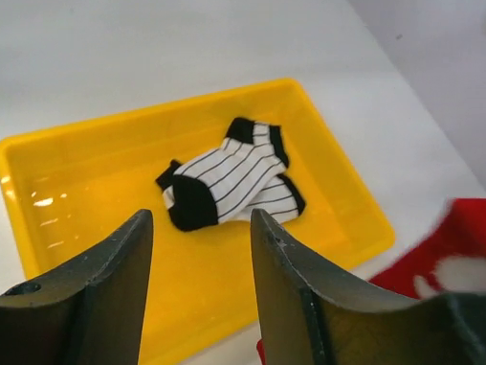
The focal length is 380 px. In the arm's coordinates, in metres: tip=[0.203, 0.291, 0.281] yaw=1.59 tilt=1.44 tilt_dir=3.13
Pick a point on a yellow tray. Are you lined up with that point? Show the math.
Yellow tray: pixel (74, 180)
Spot straight below the gripper: (125, 325)
Gap right in the picture ≈ -0.074 m
Gap up in the picture ≈ 0.144 m
Picture right, in the arm's axes = (cos(yaw), sin(yaw)) = (cos(1.59), sin(1.59)) = (-0.019, 1.000)
Picture up, in the arm's axes = (-sin(yaw), cos(yaw)) = (-1.000, -0.019)
Move = gap right * picture right + gap up * picture up = -0.074 * (-0.019, 1.000) + 0.144 * (-1.000, -0.019) = (-0.143, -0.077) m
Goal = tip + move = (0.203, 0.291) + (-0.143, -0.077) = (0.060, 0.214) m
Distance to move = sqrt((-0.143)^2 + (-0.077)^2) = 0.162 m
Lined up (within 0.02 m)? 0.162 >= 0.02, so no
